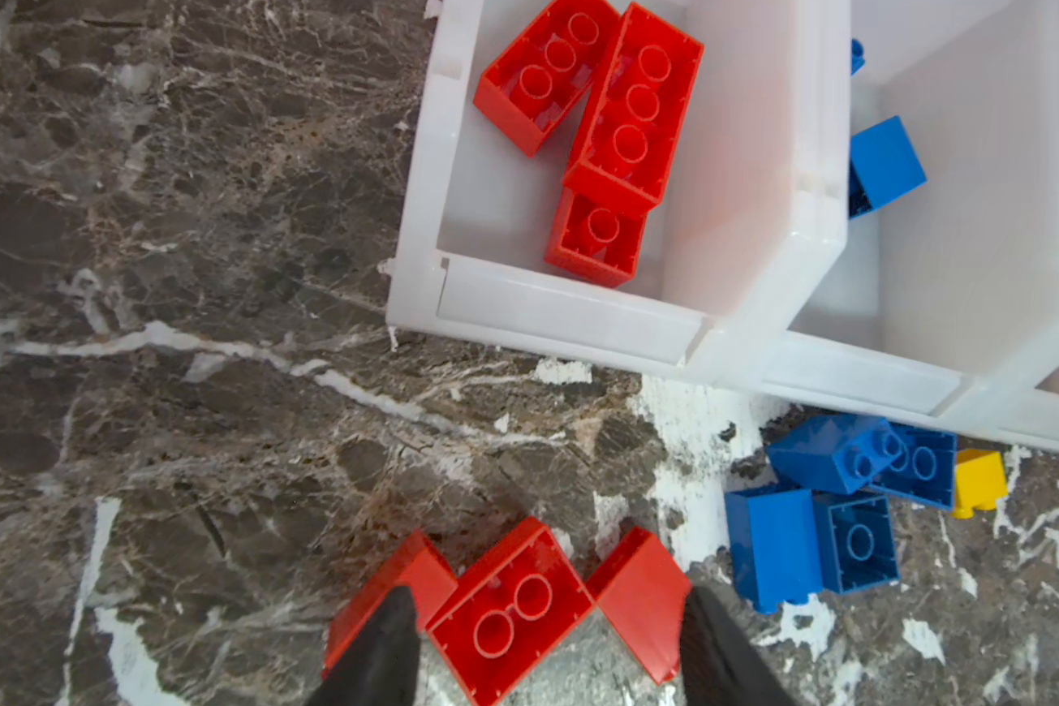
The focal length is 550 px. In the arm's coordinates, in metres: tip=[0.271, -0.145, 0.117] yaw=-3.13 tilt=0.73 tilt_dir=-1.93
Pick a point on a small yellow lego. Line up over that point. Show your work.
Small yellow lego: pixel (980, 467)
Spot straight below the gripper: (446, 521)
Error right in the picture ≈ 0.247 m
Error up in the picture ≈ 0.011 m
Picture right, in the arm's axes = (cos(yaw), sin(yaw)) = (cos(-3.13), sin(-3.13)) = (-1.000, -0.012)
Picture up, in the arm's axes = (-sin(yaw), cos(yaw)) = (0.012, -1.000)
Move = error right * picture right + error up * picture up = 0.247 * (-1.000, -0.012) + 0.011 * (0.012, -1.000) = (-0.247, -0.014) m
Goal = tip + move = (0.271, -0.145) + (-0.247, -0.014) = (0.024, -0.159) m
Distance to move = sqrt((-0.247)^2 + (-0.014)^2) = 0.247 m
Lined up already (within 0.02 m)? 0.247 >= 0.02, so no
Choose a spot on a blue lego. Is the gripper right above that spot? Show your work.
Blue lego: pixel (774, 548)
Spot straight below the gripper: (446, 521)
Error right in the picture ≈ 0.128 m
Error up in the picture ≈ -0.014 m
Picture right, in the arm's axes = (cos(yaw), sin(yaw)) = (cos(-3.13), sin(-3.13)) = (-1.000, -0.012)
Picture up, in the arm's axes = (-sin(yaw), cos(yaw)) = (0.012, -1.000)
Move = error right * picture right + error up * picture up = 0.128 * (-1.000, -0.012) + (-0.014) * (0.012, -1.000) = (-0.128, 0.012) m
Goal = tip + move = (0.271, -0.145) + (-0.128, 0.012) = (0.143, -0.133) m
Distance to move = sqrt((-0.128)^2 + 0.012^2) = 0.129 m
Lined up (within 0.02 m)? 0.129 >= 0.02, so no
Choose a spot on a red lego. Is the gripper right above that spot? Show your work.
Red lego: pixel (520, 602)
Spot straight below the gripper: (446, 521)
Error right in the picture ≈ 0.023 m
Error up in the picture ≈ -0.022 m
Picture right, in the arm's axes = (cos(yaw), sin(yaw)) = (cos(-3.13), sin(-3.13)) = (-1.000, -0.012)
Picture up, in the arm's axes = (-sin(yaw), cos(yaw)) = (0.012, -1.000)
Move = error right * picture right + error up * picture up = 0.023 * (-1.000, -0.012) + (-0.022) * (0.012, -1.000) = (-0.023, 0.022) m
Goal = tip + move = (0.271, -0.145) + (-0.023, 0.022) = (0.248, -0.123) m
Distance to move = sqrt((-0.023)^2 + 0.022^2) = 0.032 m
Lined up (within 0.02 m)? 0.032 >= 0.02, so no
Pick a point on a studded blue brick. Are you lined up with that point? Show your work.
Studded blue brick: pixel (850, 518)
Spot straight below the gripper: (446, 521)
Error right in the picture ≈ 0.172 m
Error up in the picture ≈ -0.006 m
Picture right, in the arm's axes = (cos(yaw), sin(yaw)) = (cos(-3.13), sin(-3.13)) = (-1.000, -0.012)
Picture up, in the arm's axes = (-sin(yaw), cos(yaw)) = (0.012, -1.000)
Move = error right * picture right + error up * picture up = 0.172 * (-1.000, -0.012) + (-0.006) * (0.012, -1.000) = (-0.172, 0.004) m
Goal = tip + move = (0.271, -0.145) + (-0.172, 0.004) = (0.099, -0.141) m
Distance to move = sqrt((-0.172)^2 + 0.004^2) = 0.172 m
Lined up (within 0.02 m)? 0.172 >= 0.02, so no
